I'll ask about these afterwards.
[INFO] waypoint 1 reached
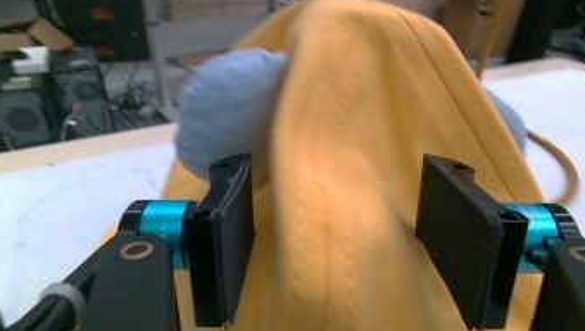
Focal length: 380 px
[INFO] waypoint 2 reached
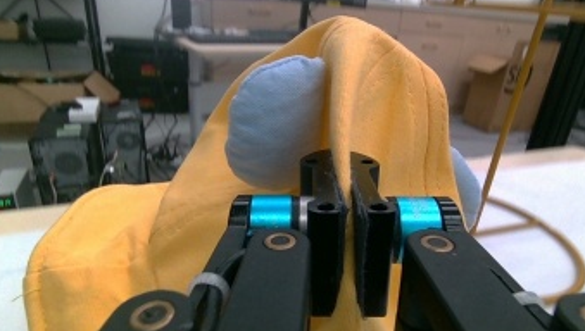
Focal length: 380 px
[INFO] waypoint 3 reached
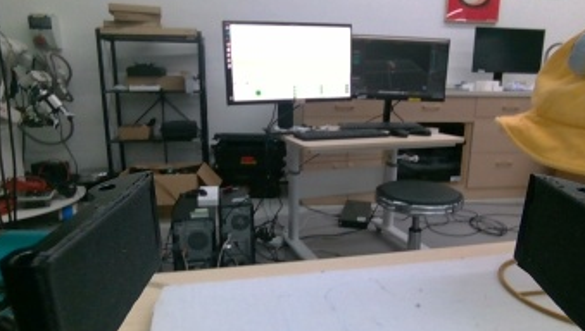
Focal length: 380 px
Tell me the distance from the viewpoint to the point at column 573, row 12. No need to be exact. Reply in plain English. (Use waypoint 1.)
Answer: The camera is separated from the point at column 573, row 12 by 3047 mm.
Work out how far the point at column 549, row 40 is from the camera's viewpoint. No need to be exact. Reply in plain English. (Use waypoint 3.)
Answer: The z-distance from the camera to the point at column 549, row 40 is 3298 mm.
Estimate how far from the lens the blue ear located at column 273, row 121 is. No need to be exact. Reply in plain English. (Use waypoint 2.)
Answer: The blue ear located at column 273, row 121 sits 136 mm from the camera.
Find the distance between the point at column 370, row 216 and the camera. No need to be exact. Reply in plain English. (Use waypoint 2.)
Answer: The camera's distance to the point at column 370, row 216 comes out to 80 mm.
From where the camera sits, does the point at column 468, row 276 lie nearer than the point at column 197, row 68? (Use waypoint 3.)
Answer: Yes
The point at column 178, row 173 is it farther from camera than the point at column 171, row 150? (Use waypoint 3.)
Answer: No
